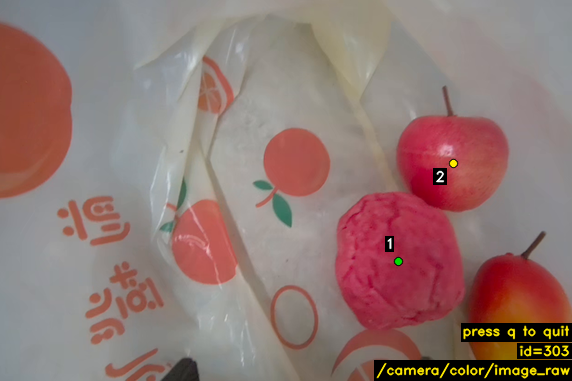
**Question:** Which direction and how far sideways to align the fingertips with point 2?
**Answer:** Right: 93mm

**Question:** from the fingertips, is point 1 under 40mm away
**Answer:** No

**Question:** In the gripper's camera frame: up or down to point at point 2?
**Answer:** Up

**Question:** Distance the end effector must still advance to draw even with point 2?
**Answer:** Around 119mm

